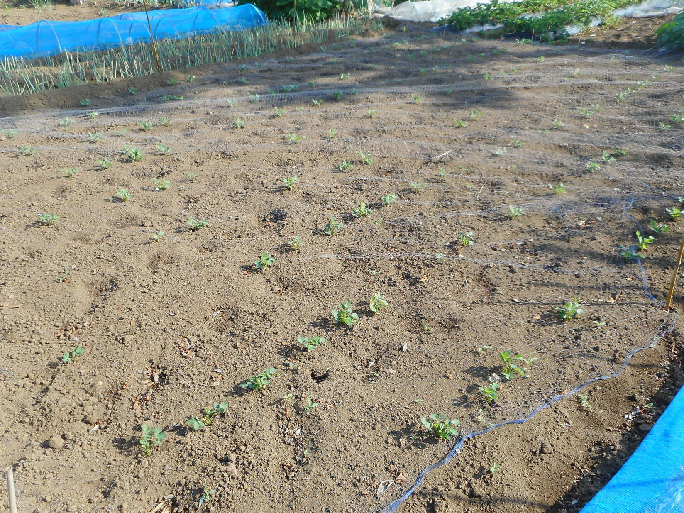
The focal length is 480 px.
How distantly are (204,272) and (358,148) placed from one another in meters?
2.08

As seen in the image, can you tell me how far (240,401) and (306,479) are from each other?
490 mm

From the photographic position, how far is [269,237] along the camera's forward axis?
10.5 feet

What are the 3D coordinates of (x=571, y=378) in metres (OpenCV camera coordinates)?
(1.05, 0.56, 2.17)

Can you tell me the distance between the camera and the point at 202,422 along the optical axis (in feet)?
6.74

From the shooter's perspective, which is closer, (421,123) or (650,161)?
(650,161)

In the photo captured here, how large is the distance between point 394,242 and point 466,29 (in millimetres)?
7826

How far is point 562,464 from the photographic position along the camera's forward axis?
1854 millimetres

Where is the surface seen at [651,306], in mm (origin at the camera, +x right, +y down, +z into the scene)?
(1654, 270, 2515)

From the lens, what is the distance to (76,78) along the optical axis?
246 inches

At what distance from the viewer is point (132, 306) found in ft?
8.77

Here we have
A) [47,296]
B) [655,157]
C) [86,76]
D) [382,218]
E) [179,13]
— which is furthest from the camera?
[179,13]

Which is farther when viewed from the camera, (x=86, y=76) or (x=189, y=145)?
(x=86, y=76)

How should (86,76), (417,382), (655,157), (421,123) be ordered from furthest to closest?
(86,76)
(421,123)
(655,157)
(417,382)

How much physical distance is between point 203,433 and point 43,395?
81 centimetres

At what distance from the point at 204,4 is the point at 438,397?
1415 centimetres

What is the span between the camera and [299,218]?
11.1 feet

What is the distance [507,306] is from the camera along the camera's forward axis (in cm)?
257

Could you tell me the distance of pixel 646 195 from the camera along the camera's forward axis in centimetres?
344

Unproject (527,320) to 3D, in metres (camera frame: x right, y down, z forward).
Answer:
(0.97, 0.33, 2.47)

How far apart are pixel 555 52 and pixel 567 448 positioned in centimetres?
713

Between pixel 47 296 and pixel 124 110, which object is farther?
pixel 124 110

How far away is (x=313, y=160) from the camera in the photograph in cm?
420
